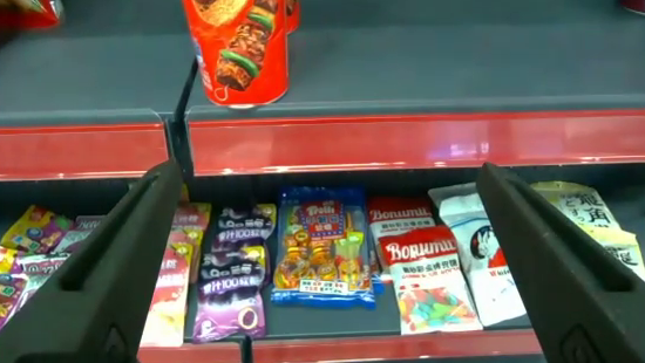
I need to know: is the red can at [240, 33] over 39 centimeters from the camera? Answer yes or no.
no
Who's farther from the camera here, the spot at [538, 13] or the spot at [117, 115]?
The spot at [538, 13] is further away.
closer one? the spot at [147, 82] / the spot at [286, 230]
the spot at [147, 82]
Checking: how far is the spot at [59, 69] from my camera right now? Answer in centimeters.
31.7 centimeters or so.
Is distance camera to the spot at [260, 79] smaller than 64 centimeters? Answer yes or no.
yes
What depth would a depth sensor at the camera report for the spot at [309, 116]? Answer in centimeters.
About 27.1 centimeters from the camera.
